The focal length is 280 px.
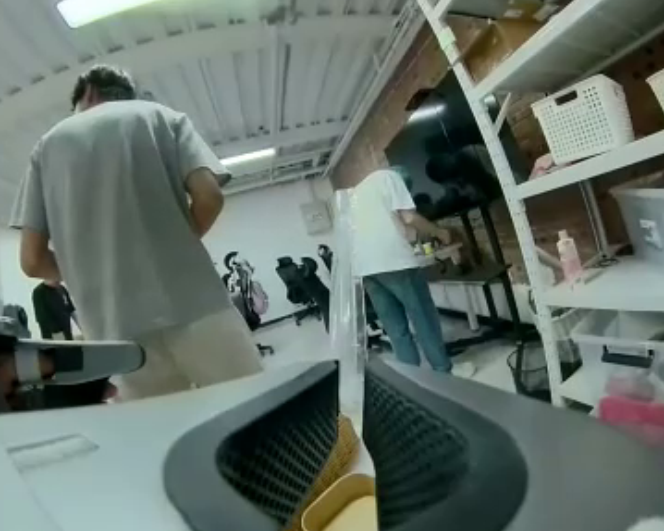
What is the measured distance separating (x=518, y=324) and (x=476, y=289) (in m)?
0.663

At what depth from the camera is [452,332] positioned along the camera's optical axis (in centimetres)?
228.2

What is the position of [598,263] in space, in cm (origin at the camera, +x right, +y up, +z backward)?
(107.2, -2.7, -86.9)

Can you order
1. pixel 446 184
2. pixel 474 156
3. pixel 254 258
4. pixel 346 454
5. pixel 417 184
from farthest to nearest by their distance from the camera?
pixel 254 258 → pixel 417 184 → pixel 446 184 → pixel 474 156 → pixel 346 454

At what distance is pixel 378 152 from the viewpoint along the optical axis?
3.038 metres

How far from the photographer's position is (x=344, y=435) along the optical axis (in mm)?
441

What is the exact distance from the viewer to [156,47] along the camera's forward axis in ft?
4.856

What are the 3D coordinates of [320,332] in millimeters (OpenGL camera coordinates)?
(-147, -863, -3635)

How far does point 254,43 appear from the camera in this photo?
166.1 centimetres

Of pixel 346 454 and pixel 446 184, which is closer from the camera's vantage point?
pixel 346 454

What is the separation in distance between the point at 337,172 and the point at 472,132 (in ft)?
11.996

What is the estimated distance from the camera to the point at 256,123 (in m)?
3.184

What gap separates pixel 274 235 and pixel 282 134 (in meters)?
1.844

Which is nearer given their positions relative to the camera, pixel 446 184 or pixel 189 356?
pixel 189 356

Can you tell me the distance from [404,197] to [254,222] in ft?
12.702

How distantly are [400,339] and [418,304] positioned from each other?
28.1 centimetres

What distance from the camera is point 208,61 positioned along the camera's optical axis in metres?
1.911

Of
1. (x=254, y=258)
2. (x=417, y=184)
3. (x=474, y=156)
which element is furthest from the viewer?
(x=254, y=258)

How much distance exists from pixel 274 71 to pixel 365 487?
272.3 cm

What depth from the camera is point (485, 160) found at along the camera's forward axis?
118.4 cm

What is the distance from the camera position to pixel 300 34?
1.721 meters

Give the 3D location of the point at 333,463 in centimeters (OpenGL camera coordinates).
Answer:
(-0.1, -31.0, -40.3)

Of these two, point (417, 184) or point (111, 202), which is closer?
point (111, 202)
